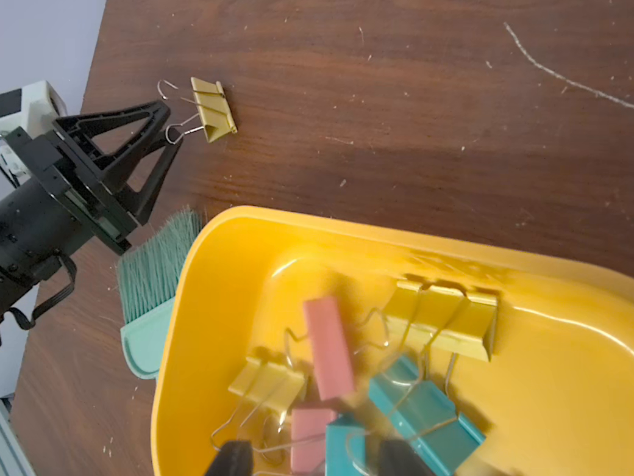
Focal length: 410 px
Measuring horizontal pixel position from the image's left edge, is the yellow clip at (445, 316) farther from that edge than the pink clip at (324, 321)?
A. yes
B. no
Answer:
A
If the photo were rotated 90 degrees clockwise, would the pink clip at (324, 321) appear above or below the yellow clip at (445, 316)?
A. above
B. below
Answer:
A
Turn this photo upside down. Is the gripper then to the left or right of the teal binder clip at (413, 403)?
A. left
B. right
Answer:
B
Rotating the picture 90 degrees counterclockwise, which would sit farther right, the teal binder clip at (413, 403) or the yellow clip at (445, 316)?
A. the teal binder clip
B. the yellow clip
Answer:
A
